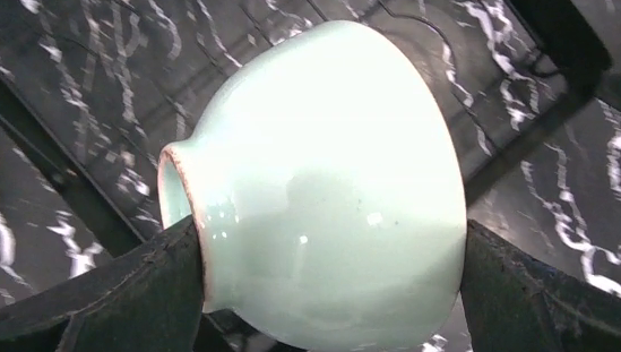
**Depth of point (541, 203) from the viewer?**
13.3 inches from the camera.

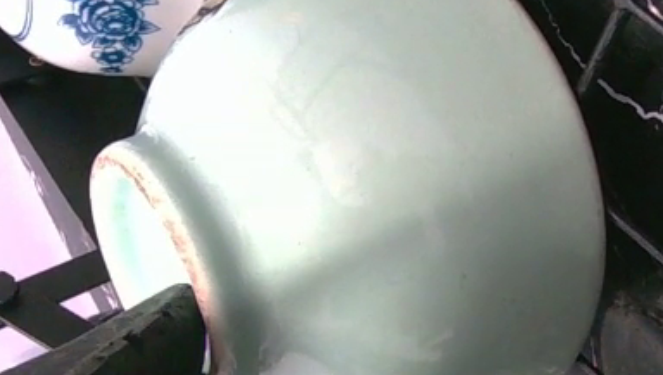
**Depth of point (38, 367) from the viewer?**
4.1 inches from the camera.

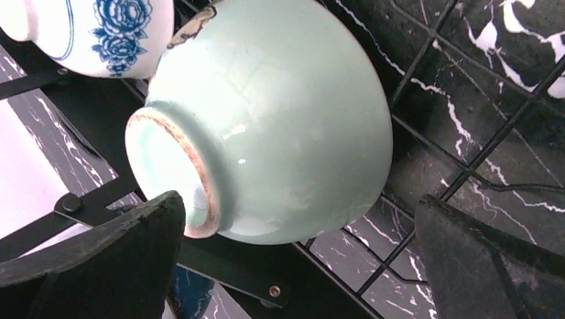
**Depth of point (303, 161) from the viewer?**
5.3 inches from the camera.

